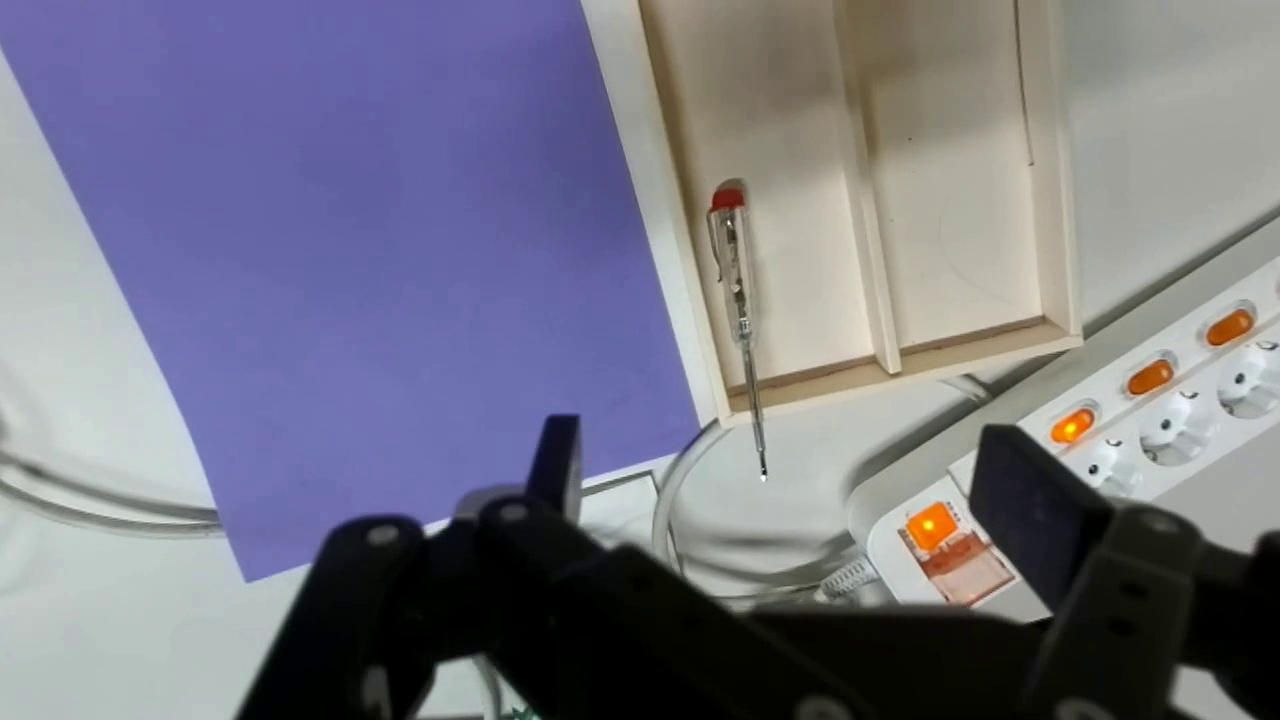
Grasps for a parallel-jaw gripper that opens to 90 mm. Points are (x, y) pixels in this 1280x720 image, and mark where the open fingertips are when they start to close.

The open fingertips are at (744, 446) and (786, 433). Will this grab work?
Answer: No

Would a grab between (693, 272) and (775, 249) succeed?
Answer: No

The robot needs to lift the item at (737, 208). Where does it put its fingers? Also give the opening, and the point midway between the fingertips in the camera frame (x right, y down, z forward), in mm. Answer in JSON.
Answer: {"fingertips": [[703, 344], [775, 364]], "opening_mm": 38, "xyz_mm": [48, -4, 372]}

